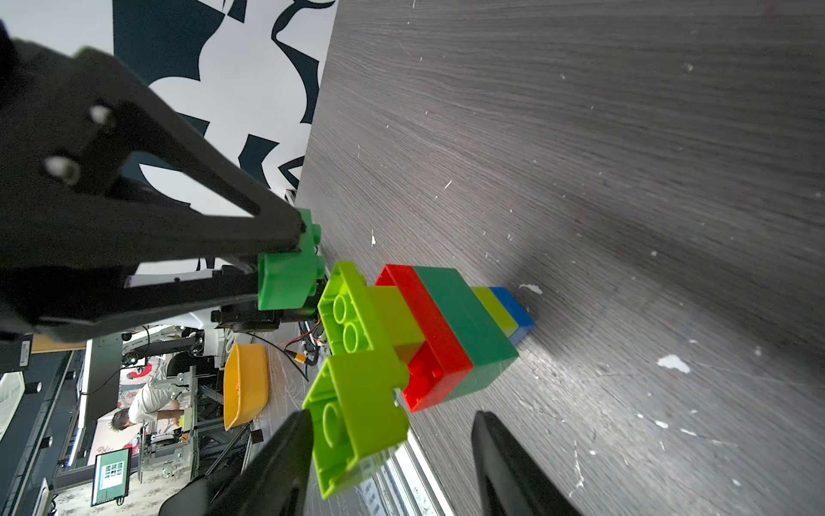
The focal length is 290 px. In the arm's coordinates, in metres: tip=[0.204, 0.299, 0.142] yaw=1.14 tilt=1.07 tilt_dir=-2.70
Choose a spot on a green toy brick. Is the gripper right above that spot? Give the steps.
Green toy brick: at (496, 310)
Where the gripper would land: (399, 425)
Offset right in the picture ≈ -0.029 m (as if seen from straight overhead; perspective puts the point's pixel right of the landing spot)
Offset up in the picture ≈ 0.034 m
Picture right, in the arm's axes = (cos(yaw), sin(yaw)) = (cos(1.14), sin(1.14)) = (0.418, 0.909)
Picture up, in the arm's axes = (-sin(yaw), cos(yaw)) = (-0.909, 0.418)
Move = offset right * picture right + offset up * picture up = -0.029 * (0.418, 0.909) + 0.034 * (-0.909, 0.418) = (-0.043, -0.012) m
New position = tip + move = (0.204, 0.299) + (-0.043, -0.012) = (0.161, 0.287) m
Length of the move = sqrt((-0.043)^2 + (-0.012)^2) = 0.045 m
Lined up (within 0.02 m)? 0.045 >= 0.02, so no
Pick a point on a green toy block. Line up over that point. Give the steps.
Green toy block: at (290, 273)
Where the gripper would land: (399, 425)
Offset right in the picture ≈ -0.032 m
Offset up in the picture ≈ 0.048 m
Picture right, in the arm's axes = (cos(yaw), sin(yaw)) = (cos(1.14), sin(1.14)) = (0.418, 0.909)
Picture up, in the arm's axes = (-sin(yaw), cos(yaw)) = (-0.909, 0.418)
Move = offset right * picture right + offset up * picture up = -0.032 * (0.418, 0.909) + 0.048 * (-0.909, 0.418) = (-0.057, -0.009) m
New position = tip + move = (0.204, 0.299) + (-0.057, -0.009) = (0.147, 0.290) m
Length of the move = sqrt((-0.057)^2 + (-0.009)^2) = 0.058 m
Lined up already (within 0.02 m)? 0.058 >= 0.02, so no
